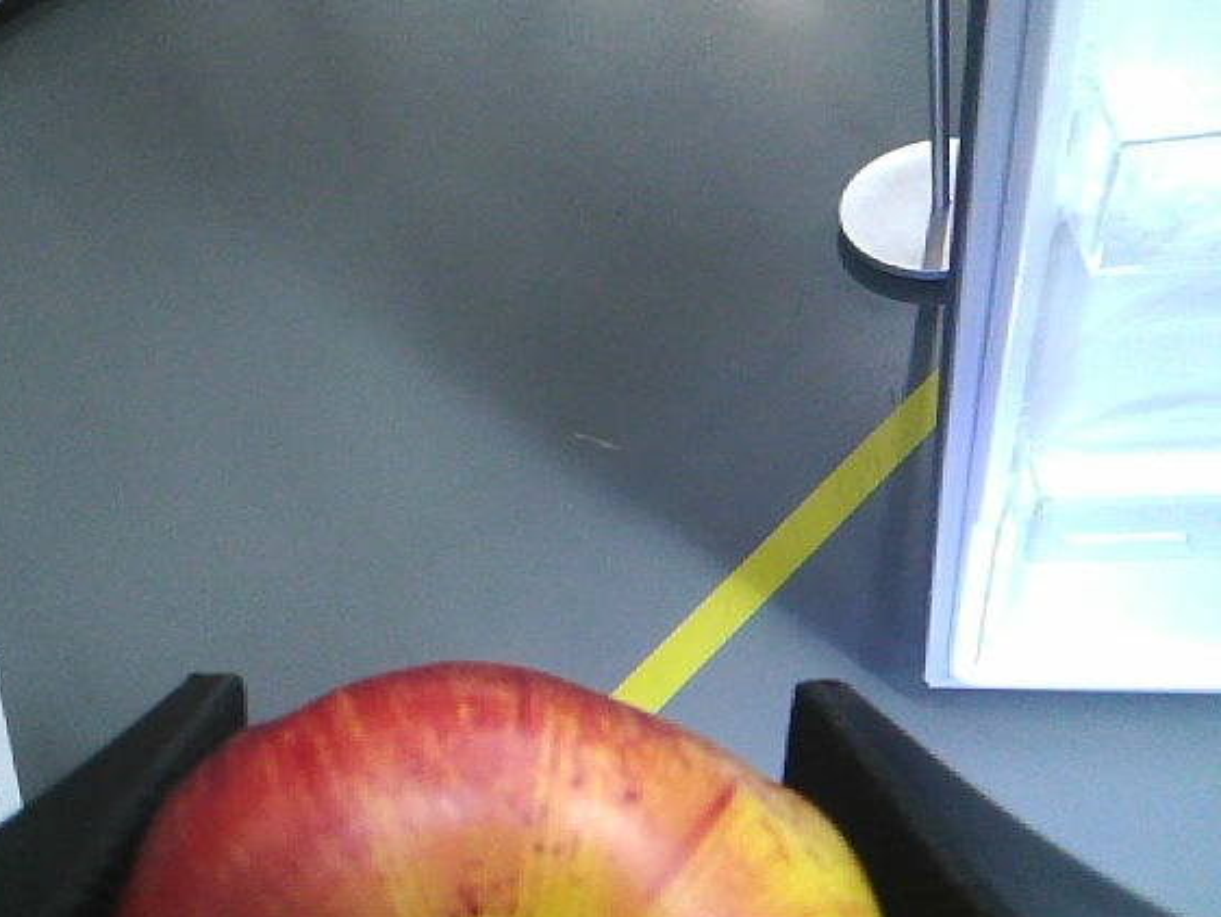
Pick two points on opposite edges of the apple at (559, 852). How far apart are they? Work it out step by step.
Real size ≈ 6.0 cm
Edge pixels: (140, 852), (850, 852)
Apparent size = 850 - 140 = 710 px
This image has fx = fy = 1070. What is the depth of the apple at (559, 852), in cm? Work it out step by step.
Distance = focal length × real size / apparent size = 1070 × 6.0 / 710 = 9.0 cm
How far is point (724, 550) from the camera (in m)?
1.29
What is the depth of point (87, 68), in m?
2.64
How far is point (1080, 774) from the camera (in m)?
1.04
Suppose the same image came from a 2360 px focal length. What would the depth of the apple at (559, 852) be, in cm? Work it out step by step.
Distance = focal length × real size / apparent size = 2360 × 6.0 / 710 = 19.9 cm
